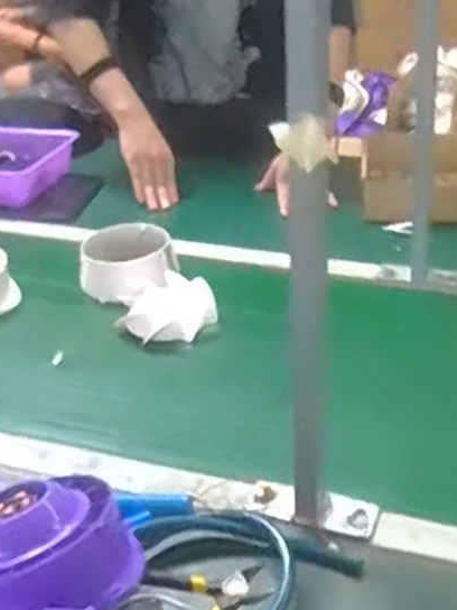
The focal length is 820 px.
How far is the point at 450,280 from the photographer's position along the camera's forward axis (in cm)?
101.2

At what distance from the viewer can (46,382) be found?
3.082ft

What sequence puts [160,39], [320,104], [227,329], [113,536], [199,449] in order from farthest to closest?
1. [160,39]
2. [227,329]
3. [199,449]
4. [113,536]
5. [320,104]

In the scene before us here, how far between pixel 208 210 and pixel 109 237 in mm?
197

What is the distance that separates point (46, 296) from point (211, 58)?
0.565m

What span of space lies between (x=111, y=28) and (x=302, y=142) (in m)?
1.202

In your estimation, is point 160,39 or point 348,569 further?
point 160,39

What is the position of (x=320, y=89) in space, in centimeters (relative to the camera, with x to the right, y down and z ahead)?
(5.8, -13.5, 50.3)

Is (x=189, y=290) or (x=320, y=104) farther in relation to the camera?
(x=189, y=290)

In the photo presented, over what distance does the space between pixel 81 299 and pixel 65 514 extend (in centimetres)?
47.5

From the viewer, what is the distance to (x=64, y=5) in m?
1.520

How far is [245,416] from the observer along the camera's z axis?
0.864 metres

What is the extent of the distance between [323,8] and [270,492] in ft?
1.339

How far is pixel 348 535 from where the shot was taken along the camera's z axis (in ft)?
2.169

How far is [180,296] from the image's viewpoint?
3.242 feet

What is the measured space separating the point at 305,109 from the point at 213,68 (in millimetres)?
961

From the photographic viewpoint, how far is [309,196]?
1.197m

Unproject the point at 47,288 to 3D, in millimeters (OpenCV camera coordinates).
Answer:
(-235, -23, 1094)

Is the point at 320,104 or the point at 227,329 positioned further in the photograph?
the point at 227,329

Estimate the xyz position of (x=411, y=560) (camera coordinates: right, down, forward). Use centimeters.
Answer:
(14.2, 19.6, 63.2)

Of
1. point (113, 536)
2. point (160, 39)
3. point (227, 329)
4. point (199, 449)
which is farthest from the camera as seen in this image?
point (160, 39)

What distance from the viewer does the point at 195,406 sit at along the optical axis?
2.930 ft

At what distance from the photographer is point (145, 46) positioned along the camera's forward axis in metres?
1.491
